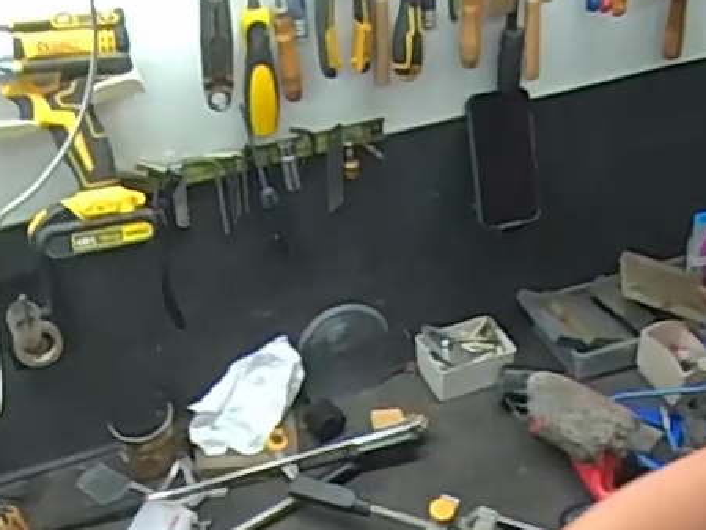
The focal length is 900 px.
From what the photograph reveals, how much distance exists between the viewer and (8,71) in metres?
0.722

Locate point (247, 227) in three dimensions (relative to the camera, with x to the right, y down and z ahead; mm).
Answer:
(-114, -40, 959)

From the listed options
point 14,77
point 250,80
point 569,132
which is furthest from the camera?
point 569,132

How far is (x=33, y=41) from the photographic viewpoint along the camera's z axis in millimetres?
723

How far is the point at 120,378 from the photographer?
98.4cm

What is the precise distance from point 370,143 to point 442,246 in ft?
0.572

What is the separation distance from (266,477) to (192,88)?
17.15 inches

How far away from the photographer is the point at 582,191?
1093 millimetres

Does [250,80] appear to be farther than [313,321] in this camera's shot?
No

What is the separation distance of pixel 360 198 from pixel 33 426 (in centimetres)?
44.7

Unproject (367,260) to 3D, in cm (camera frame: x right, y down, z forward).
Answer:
(1.5, -0.5, 103.7)

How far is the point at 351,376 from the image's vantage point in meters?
1.123

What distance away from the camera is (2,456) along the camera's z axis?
39.52 inches

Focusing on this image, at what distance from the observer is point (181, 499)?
98.1cm

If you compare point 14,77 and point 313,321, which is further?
point 313,321

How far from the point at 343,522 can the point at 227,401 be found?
0.206 metres

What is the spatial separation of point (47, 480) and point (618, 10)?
0.806 meters

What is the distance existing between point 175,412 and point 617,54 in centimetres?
63.1

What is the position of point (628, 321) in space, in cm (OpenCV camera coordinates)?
(32.3, 6.8, 108.6)

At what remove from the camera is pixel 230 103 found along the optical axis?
84.4cm

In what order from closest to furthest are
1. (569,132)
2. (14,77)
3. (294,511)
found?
(14,77), (294,511), (569,132)

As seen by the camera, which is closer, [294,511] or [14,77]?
[14,77]

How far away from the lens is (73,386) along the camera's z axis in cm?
95.4
